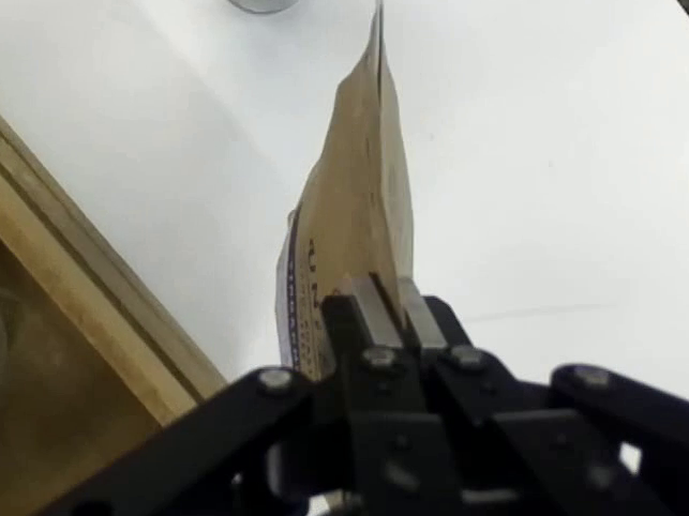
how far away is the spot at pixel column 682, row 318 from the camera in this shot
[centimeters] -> It's roughly 52.3 cm from the lens.
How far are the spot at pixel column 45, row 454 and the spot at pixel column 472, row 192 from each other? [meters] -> approx 0.331 m
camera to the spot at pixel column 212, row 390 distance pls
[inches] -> Somewhere near 16.9 in.
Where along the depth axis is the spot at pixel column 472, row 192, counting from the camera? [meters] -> 0.495 m or so.
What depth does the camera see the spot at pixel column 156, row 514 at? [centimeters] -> The camera is 9.0 cm from the spot at pixel column 156, row 514.
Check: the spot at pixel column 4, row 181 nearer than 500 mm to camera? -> Yes
